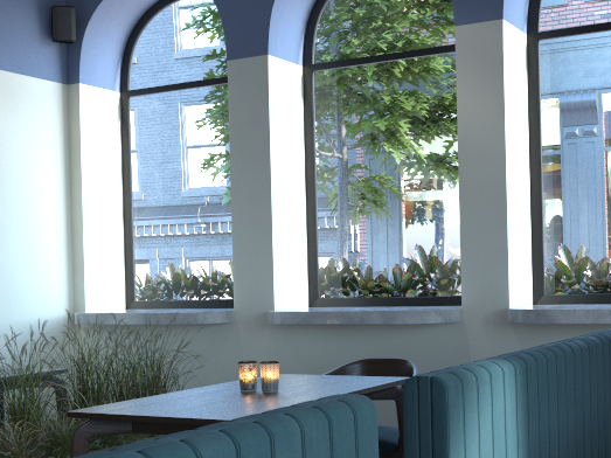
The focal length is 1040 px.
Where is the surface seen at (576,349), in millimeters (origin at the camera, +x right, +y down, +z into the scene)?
(947, 423, 3616)

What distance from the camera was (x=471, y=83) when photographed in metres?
6.20

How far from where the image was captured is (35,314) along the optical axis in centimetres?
727

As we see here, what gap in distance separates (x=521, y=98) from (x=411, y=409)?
4.17m

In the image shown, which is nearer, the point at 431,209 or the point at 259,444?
the point at 259,444

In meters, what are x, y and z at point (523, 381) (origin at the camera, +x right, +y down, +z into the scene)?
(0.65, 0.45, 3.06)

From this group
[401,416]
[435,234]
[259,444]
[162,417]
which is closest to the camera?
[259,444]

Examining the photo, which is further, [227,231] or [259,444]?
[227,231]

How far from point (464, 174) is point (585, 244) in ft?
2.89

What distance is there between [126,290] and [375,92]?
251 cm

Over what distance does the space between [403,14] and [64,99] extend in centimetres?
256

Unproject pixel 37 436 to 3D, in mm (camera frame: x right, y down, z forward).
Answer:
(-1105, 856, 4220)

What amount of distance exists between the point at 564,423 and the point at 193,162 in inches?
188

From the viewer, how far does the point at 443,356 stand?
245 inches

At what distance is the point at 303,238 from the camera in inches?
283

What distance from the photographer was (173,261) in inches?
308

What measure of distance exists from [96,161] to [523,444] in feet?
17.6

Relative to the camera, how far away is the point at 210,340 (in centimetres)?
704

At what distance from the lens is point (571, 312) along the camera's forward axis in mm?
5572

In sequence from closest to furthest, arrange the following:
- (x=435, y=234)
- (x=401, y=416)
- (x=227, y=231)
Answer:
1. (x=401, y=416)
2. (x=435, y=234)
3. (x=227, y=231)

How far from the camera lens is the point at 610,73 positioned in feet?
20.7

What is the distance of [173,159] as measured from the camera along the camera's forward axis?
784 centimetres

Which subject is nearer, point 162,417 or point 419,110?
point 162,417
